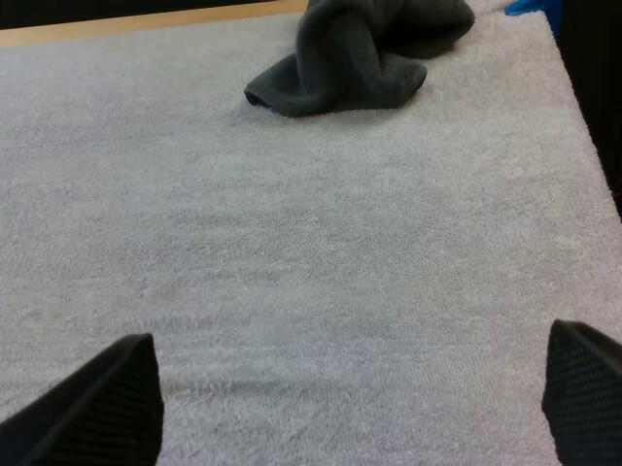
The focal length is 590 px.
- Say the depth of the spot at [2, 132]. (in cm) Digits only.
= 57
- From this vantage point, how far off is the spot at [489, 195] in cm? Digits only.
= 43
- How far from the camera would you say the spot at [220, 247] is in cm? Digits only.
= 44
- Find the distance between the spot at [220, 247] and the spot at [243, 299]. (in cm) Digits only.
= 5
- How far is the spot at [507, 345] from where the picture was taken in cm? Digits only.
= 35
- Depth reading at the spot at [323, 348] in cm? Digits only.
= 37
